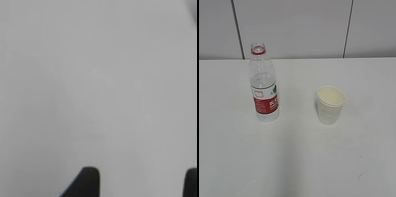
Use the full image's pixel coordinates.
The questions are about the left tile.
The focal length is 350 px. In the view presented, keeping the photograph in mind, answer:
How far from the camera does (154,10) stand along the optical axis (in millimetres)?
545

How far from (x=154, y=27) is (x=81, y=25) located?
0.357ft

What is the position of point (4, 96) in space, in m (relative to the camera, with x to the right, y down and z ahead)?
(-0.114, -0.003, 0.453)

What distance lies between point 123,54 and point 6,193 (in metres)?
0.23

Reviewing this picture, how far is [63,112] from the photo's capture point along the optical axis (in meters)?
0.43

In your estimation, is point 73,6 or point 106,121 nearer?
point 106,121

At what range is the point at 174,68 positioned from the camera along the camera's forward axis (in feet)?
1.52

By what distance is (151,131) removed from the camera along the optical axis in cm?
40.1

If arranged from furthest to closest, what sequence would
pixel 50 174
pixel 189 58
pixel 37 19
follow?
pixel 37 19 > pixel 189 58 > pixel 50 174

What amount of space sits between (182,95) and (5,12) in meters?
0.31

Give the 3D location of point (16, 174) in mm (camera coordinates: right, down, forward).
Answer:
(-83, 78, 382)

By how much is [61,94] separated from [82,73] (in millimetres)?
41

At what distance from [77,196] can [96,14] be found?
475 millimetres

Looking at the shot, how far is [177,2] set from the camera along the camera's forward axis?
0.55 m

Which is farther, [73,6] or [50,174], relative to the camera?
[73,6]

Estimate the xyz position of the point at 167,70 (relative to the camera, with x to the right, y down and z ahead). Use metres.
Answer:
(0.091, -0.037, 0.460)

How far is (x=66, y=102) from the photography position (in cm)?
43.9

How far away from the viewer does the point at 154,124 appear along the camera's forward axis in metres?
0.41

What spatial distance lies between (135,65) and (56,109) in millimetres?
122

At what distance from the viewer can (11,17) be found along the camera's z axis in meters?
0.56

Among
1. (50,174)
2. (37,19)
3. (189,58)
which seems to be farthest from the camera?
(37,19)

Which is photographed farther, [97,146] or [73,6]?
[73,6]

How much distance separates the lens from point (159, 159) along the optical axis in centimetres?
37.7
